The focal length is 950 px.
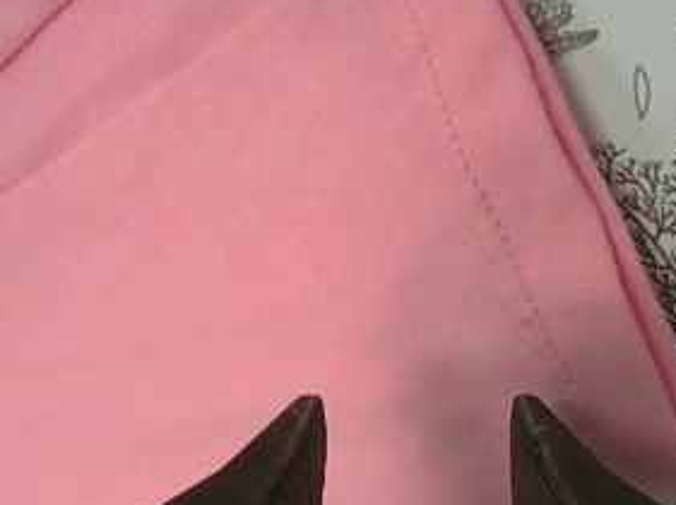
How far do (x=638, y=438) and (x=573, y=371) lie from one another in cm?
1.5

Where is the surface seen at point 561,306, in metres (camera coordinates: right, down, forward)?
(0.036, 0.009, 0.149)

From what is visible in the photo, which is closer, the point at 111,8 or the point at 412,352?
the point at 412,352

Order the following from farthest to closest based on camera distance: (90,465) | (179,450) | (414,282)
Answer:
(90,465) → (179,450) → (414,282)

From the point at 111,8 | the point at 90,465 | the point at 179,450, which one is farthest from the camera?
the point at 90,465

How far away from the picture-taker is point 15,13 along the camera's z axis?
218 mm

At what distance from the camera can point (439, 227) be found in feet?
0.53

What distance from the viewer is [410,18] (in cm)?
15.6

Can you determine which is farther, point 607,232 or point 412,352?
point 412,352

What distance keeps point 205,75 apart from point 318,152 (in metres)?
0.03

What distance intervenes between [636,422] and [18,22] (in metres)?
0.16

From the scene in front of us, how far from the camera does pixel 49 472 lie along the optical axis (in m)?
0.26

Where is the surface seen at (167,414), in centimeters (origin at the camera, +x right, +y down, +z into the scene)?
(-3.9, 3.7, 21.9)

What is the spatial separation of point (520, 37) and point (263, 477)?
0.255 feet

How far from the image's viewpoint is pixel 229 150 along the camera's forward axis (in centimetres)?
18.7

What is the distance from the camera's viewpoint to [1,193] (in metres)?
0.24

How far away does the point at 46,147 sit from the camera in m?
0.22

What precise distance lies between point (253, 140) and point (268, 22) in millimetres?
22

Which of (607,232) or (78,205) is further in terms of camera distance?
(78,205)

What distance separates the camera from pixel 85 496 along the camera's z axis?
0.814 feet

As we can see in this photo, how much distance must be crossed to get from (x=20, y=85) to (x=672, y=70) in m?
0.15

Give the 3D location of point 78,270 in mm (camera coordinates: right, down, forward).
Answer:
(-60, 4, 225)

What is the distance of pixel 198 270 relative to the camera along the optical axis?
0.658ft
